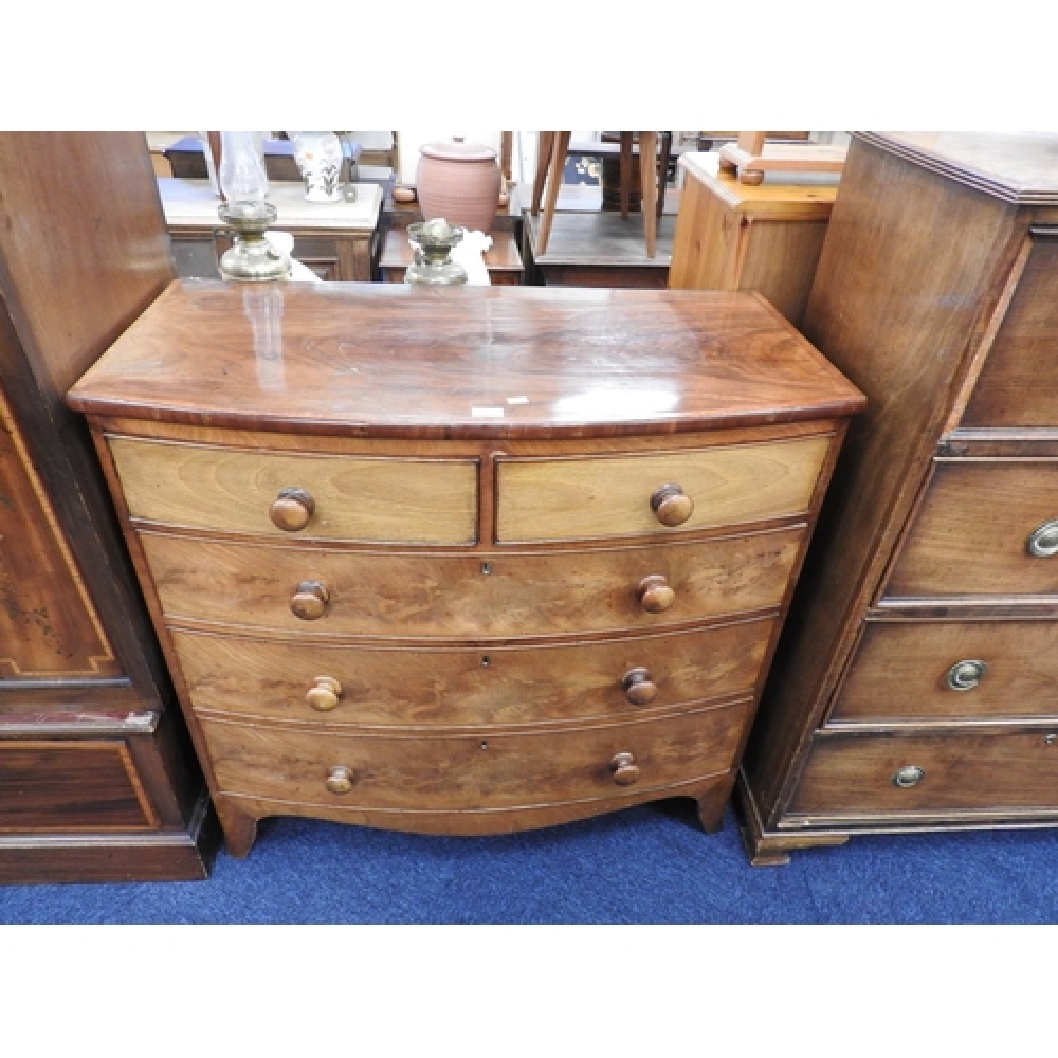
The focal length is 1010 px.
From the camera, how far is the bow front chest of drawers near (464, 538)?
1.47 m.
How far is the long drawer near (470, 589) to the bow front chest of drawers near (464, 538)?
0.10 m.
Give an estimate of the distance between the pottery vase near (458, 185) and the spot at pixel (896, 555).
2.17 m.
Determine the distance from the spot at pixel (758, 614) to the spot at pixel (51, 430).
1.11 m.
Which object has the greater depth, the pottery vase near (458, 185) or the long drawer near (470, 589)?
The pottery vase.
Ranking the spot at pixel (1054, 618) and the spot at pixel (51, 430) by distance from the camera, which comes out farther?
The spot at pixel (1054, 618).
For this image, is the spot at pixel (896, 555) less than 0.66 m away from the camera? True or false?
False.
